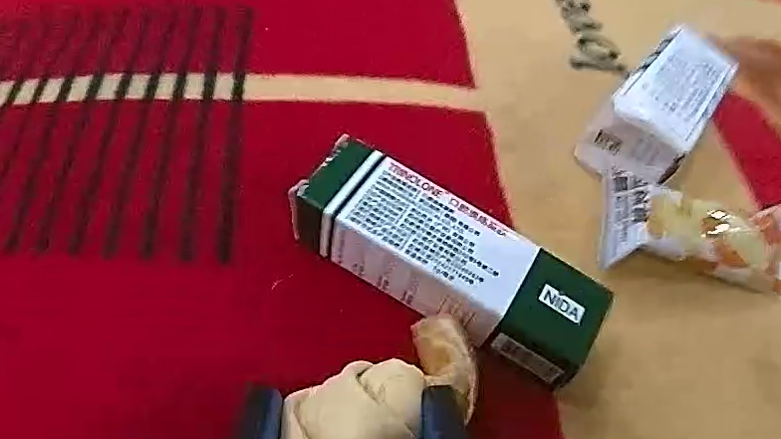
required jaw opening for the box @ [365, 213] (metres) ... 0.03
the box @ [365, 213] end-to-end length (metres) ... 0.07
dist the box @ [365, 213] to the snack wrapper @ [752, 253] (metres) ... 0.12
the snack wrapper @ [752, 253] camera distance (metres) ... 0.15
